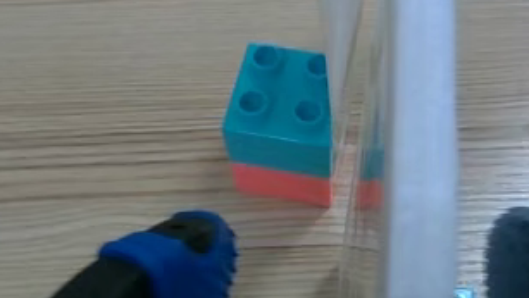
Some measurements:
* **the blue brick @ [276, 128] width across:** 29 mm
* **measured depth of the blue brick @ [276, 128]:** 190 mm
